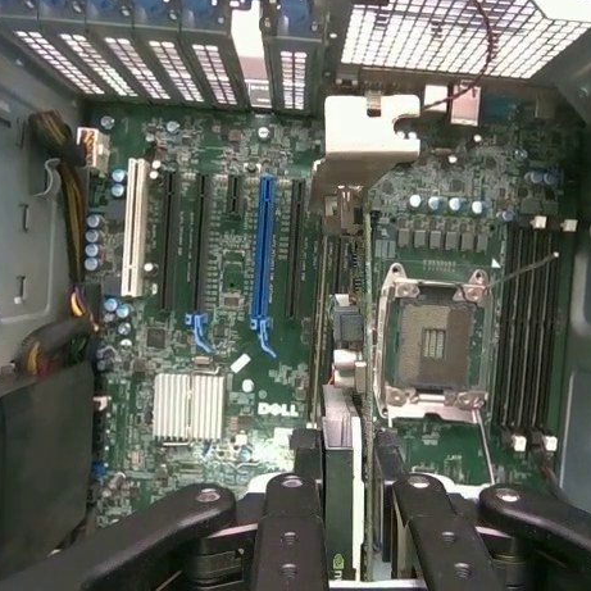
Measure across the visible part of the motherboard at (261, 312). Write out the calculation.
Real span ≈ 26.9 cm
Edge pixels: (103, 314), (517, 309)
Span in the image = sqrt((517 - 103)^2 + (314 - 309)^2) = 414 px
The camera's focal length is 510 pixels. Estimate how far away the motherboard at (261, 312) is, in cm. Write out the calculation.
Depth = focal length * real span / span in the image = 510 * 26.9 / 414 = 33.1 cm
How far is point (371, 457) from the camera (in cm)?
13.0
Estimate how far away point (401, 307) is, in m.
0.331
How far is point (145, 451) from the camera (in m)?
0.328
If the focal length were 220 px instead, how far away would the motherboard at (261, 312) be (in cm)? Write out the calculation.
Depth = focal length * real span / span in the image = 220 * 26.9 / 414 = 14.3 cm
